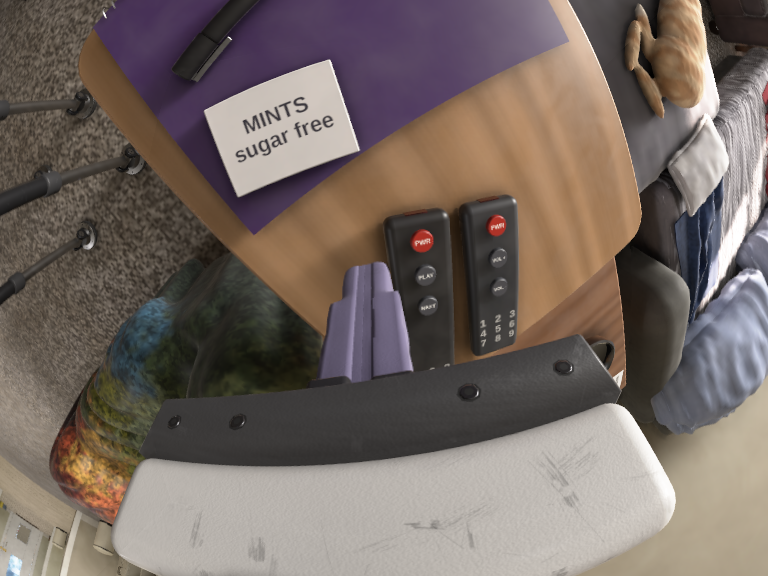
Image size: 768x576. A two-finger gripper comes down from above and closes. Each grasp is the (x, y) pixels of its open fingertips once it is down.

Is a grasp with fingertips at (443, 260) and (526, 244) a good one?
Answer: Yes

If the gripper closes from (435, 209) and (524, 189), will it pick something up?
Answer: No

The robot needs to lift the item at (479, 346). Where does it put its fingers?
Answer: [[452, 290], [522, 269]]

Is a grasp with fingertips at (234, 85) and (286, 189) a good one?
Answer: Yes

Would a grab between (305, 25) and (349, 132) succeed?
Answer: No

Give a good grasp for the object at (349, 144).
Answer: [[261, 68], [304, 187]]

